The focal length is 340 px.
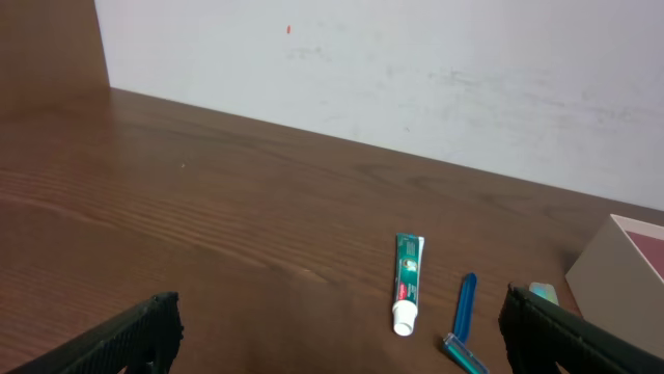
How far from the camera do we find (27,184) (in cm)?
38.1

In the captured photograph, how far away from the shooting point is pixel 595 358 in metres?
0.062

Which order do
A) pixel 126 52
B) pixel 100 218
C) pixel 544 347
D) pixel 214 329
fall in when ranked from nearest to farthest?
1. pixel 544 347
2. pixel 214 329
3. pixel 100 218
4. pixel 126 52

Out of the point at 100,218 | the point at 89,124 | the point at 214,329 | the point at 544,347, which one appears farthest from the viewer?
the point at 89,124

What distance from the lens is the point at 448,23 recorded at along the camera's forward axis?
504 millimetres

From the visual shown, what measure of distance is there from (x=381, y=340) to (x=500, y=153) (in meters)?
0.435

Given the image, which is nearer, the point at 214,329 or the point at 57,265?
the point at 214,329

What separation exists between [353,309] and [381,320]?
0.087 feet

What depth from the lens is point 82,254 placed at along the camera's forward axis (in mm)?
309

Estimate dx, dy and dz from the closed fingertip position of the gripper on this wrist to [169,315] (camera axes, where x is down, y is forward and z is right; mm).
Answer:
(1, -5, -44)

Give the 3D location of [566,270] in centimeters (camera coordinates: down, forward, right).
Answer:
(9.7, 39.3, 27.3)

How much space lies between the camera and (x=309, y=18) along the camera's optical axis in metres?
0.537

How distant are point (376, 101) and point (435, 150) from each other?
5.44 inches

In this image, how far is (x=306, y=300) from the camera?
305 mm

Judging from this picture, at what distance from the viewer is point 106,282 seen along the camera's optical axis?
0.945 ft

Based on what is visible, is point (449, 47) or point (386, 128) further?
point (386, 128)

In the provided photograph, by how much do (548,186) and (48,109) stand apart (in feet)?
2.813

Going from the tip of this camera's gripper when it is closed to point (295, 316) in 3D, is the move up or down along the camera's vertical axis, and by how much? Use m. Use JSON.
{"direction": "down", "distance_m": 0.077}

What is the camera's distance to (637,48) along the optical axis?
0.475 meters

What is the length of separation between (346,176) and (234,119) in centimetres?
25.6

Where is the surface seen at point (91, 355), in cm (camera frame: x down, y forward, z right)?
(3.2, 6.3, -4.6)

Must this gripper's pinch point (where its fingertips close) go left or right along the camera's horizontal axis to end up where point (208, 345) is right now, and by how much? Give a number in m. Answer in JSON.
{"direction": "left", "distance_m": 0.096}

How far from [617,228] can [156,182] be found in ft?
1.670

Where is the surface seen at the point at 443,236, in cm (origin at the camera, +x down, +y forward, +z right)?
(6.0, 41.9, 13.4)

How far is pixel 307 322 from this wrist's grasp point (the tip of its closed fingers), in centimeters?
20.9

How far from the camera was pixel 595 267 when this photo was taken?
1.110 ft

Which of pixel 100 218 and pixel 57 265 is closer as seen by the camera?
pixel 57 265
